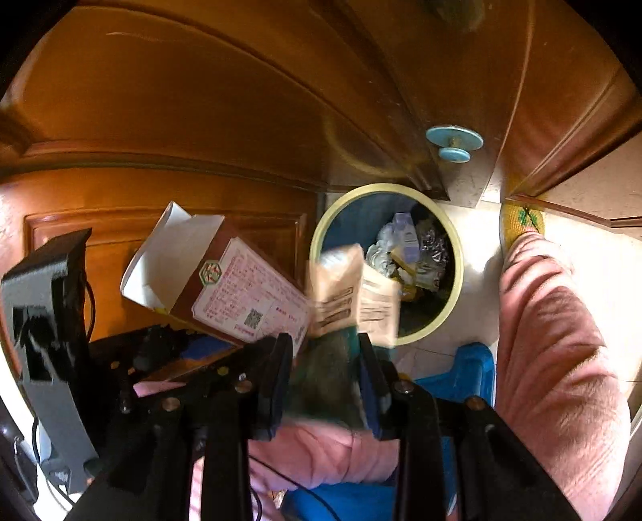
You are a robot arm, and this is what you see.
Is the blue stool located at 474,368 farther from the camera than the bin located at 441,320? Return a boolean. true
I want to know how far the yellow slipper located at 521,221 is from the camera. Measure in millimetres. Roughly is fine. 347 millimeters, roughly.
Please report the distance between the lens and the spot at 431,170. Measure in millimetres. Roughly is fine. 230 millimeters, roughly.
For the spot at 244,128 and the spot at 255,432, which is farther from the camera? Looks like the spot at 244,128.
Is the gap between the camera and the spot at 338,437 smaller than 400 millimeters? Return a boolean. true
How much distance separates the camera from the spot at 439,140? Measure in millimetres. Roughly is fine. 118 millimeters, roughly.
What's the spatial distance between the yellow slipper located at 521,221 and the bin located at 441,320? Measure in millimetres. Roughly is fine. 282 millimeters
